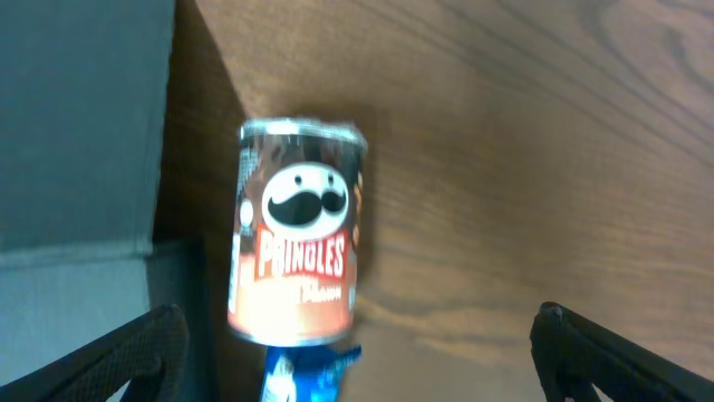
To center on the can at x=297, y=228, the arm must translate left.
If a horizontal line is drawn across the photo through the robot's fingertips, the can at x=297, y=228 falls above it.
